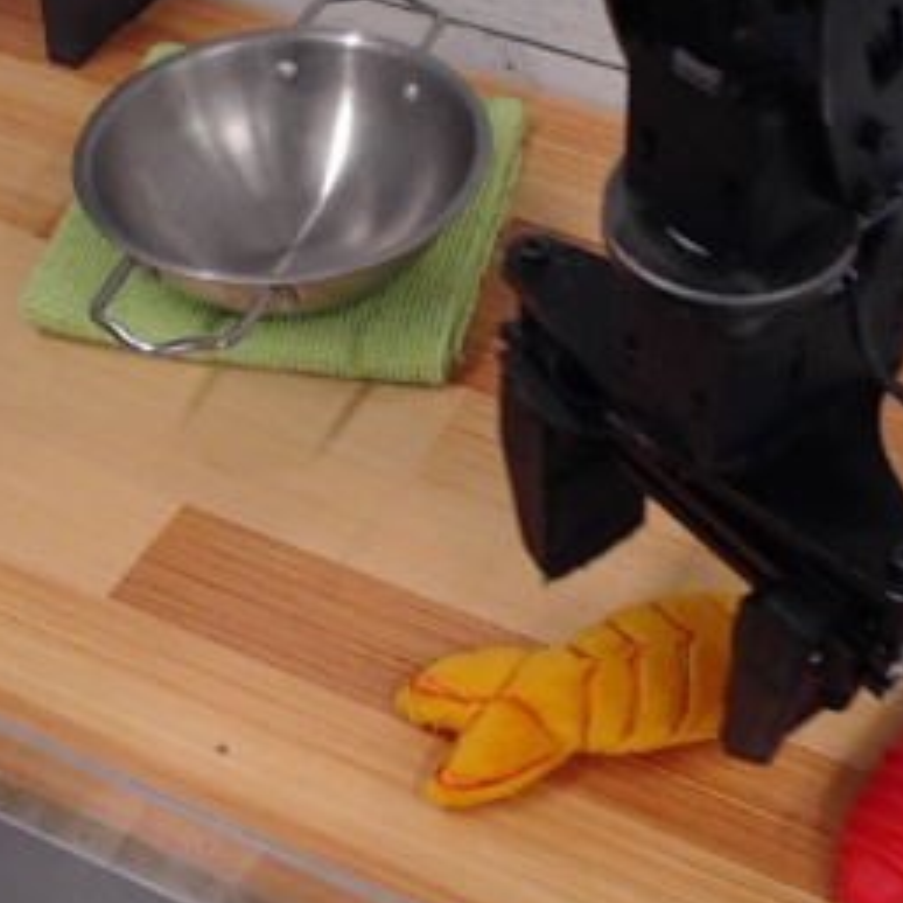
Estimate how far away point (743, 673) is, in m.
0.368
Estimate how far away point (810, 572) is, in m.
0.351
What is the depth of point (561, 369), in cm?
38.5
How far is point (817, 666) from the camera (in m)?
0.355
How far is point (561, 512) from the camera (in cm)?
40.7
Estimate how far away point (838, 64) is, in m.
0.278
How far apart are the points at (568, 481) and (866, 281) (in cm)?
8.2
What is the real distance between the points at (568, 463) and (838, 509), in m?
0.067
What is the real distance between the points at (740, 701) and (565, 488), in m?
0.054
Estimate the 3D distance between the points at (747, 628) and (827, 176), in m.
0.090
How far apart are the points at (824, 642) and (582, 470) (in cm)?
6.9
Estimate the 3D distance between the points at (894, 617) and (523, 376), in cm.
8.3
